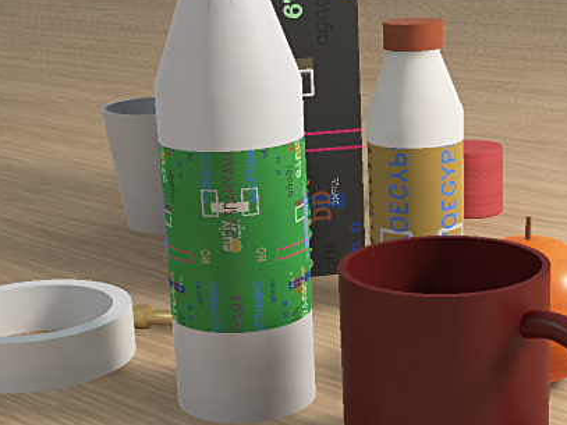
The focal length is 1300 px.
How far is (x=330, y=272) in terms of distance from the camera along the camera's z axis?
730mm

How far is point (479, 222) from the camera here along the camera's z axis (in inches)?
32.56

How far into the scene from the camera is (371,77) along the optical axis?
1.443 m

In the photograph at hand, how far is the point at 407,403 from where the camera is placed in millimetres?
452

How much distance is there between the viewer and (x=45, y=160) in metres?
1.078

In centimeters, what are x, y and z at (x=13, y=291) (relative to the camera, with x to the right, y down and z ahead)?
(-13.6, 4.0, 65.5)

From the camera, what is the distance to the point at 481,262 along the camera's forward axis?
1.666 feet

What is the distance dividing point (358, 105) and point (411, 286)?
215 mm

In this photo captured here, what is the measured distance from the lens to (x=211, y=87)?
0.502 meters

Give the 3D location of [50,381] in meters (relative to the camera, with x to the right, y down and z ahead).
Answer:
(-0.104, 0.076, 0.582)

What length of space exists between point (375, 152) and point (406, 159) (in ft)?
0.060

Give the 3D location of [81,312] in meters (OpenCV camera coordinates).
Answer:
(-0.102, 0.051, 0.657)

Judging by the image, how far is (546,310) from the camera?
0.462m

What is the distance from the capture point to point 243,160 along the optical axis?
0.509 metres
